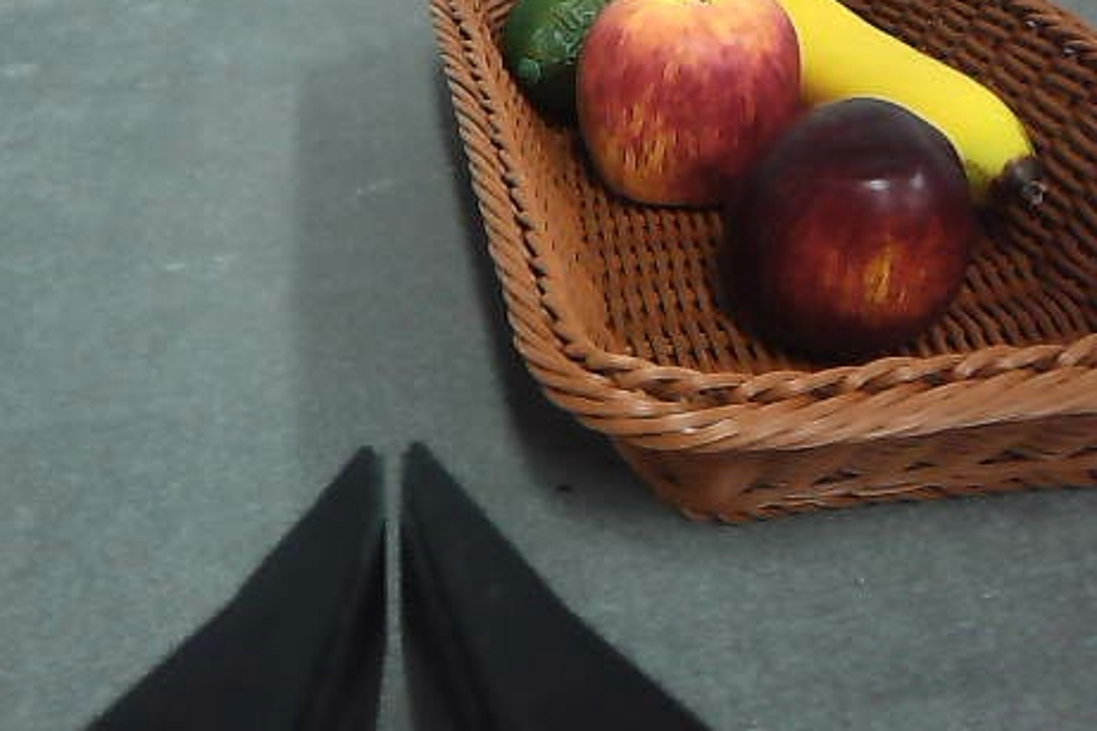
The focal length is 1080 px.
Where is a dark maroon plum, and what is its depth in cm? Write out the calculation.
Pixel: (855, 227)
Edges: (767, 151), (937, 321)
Span in pixels = sqrt((937 - 767)**2 + (321 - 151)**2) = 240 px
True span ~ 5.9 cm
Distance from the camera = focal length * true span / span in pixels = 1080 * 5.9 / 240 = 26.6 cm
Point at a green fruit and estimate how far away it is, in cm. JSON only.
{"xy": [569, 17], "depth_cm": 38.6}
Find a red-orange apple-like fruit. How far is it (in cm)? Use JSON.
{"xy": [686, 86], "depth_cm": 32.1}
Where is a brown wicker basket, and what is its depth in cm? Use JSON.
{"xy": [736, 410], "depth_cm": 20.8}
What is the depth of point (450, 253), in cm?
36.7
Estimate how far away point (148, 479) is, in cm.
28.9
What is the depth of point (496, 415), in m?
0.298
